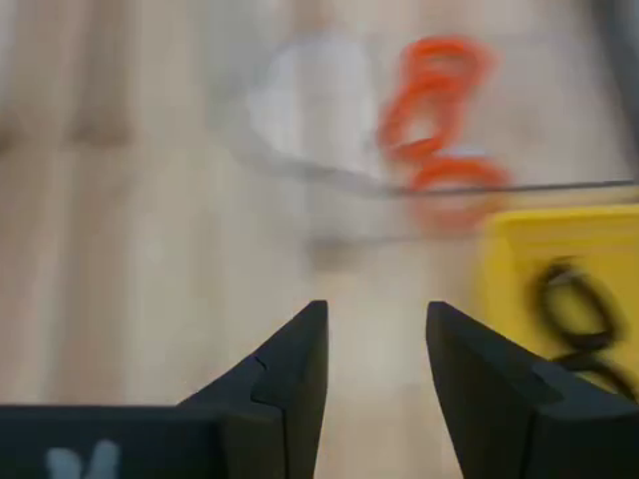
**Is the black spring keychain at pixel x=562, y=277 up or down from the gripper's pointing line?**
Move down.

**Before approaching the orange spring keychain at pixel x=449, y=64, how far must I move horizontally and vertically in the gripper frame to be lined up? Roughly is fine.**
It's 6 centimetres right and 7 centimetres up.

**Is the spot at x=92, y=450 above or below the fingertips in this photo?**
In the photo, the spot at x=92, y=450 is below the fingertips.

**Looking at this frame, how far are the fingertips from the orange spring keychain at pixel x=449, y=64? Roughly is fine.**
23 centimetres, roughly.

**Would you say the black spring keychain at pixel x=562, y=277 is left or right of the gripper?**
Should be right.

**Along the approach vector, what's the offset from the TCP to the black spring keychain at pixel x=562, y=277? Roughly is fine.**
Still 12 centimetres.

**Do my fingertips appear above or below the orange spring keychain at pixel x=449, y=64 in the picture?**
The fingertips appear below the orange spring keychain at pixel x=449, y=64 in the picture.

